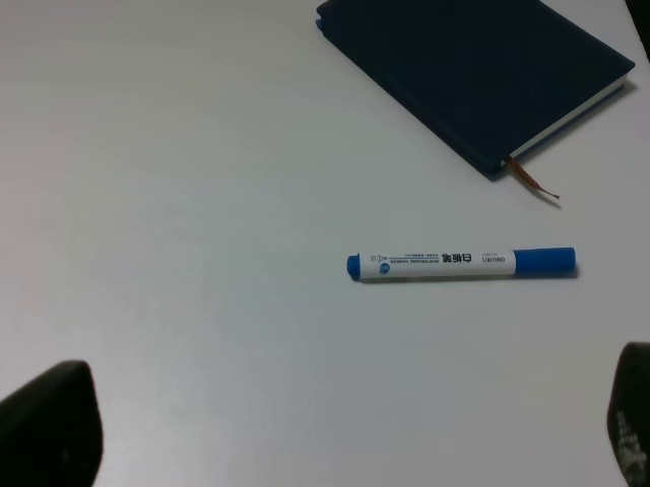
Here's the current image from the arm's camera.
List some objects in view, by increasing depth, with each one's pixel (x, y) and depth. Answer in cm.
- blue whiteboard marker: [556, 262], 38.6 cm
- dark blue notebook: [495, 80], 46.9 cm

